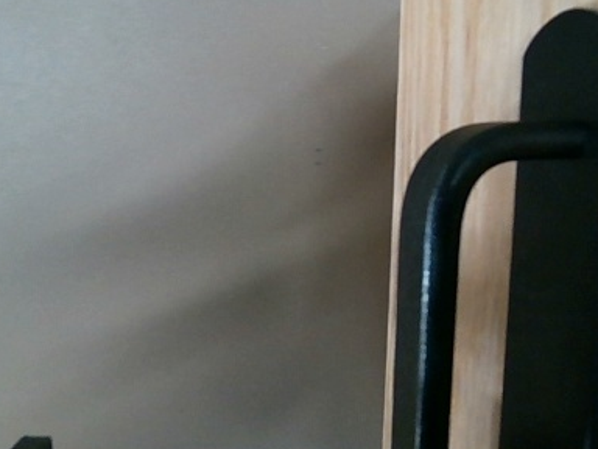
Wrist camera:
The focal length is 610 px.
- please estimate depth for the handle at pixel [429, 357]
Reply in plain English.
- The camera is separated from the handle at pixel [429, 357] by 4.4 inches.
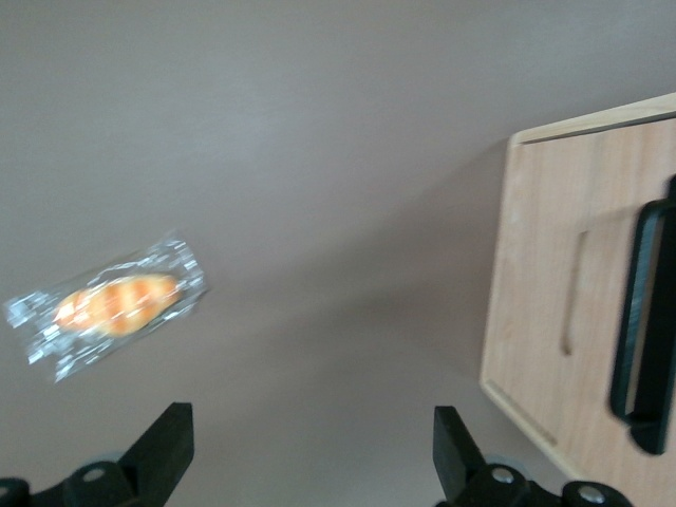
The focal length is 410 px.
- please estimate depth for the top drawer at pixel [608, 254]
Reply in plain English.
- The camera is separated from the top drawer at pixel [608, 254] by 13.4 inches.
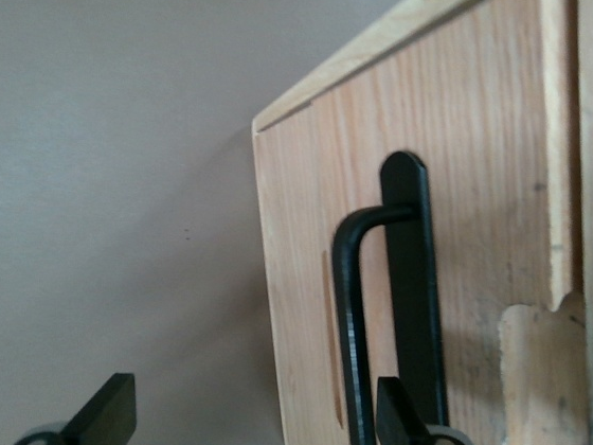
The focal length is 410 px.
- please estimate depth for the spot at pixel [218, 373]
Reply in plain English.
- The camera is separated from the spot at pixel [218, 373] by 15.3 inches.
